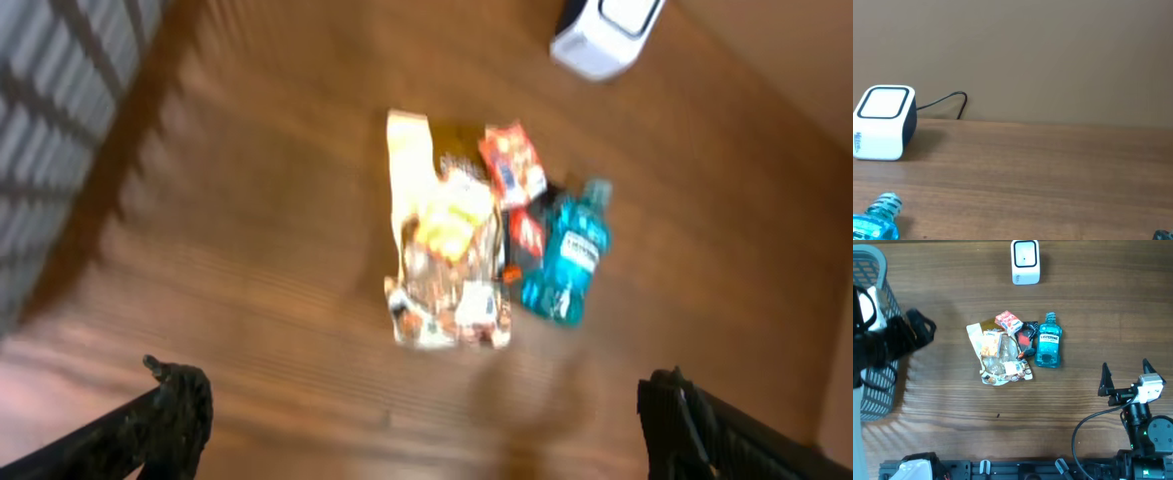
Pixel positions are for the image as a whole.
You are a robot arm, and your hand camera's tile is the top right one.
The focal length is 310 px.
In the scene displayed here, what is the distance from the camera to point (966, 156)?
0.51 meters

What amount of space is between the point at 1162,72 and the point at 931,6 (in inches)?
17.12

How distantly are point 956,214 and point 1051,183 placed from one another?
143 millimetres

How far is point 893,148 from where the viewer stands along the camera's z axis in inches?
18.78

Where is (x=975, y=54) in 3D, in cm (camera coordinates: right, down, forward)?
(-7.2, -12.2, 59.1)

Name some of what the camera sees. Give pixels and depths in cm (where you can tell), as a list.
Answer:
- scanner (882, 123): 47.3 cm
- dark cable (965, 100)

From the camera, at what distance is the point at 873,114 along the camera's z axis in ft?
1.59

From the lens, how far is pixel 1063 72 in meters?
0.60

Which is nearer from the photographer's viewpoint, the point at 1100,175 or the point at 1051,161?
the point at 1100,175

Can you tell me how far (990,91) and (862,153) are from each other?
26.2cm

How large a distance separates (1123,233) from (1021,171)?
0.547 feet

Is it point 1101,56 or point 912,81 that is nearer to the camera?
point 1101,56

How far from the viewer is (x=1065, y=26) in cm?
56.1

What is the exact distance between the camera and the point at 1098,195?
0.42 metres

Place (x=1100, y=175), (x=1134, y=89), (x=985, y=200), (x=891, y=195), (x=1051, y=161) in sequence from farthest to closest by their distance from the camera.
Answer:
1. (x=1134, y=89)
2. (x=1051, y=161)
3. (x=1100, y=175)
4. (x=985, y=200)
5. (x=891, y=195)

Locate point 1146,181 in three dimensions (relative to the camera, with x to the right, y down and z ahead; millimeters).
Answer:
(191, 88, 456)

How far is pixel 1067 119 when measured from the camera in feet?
2.09

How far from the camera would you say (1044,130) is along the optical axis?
601 millimetres
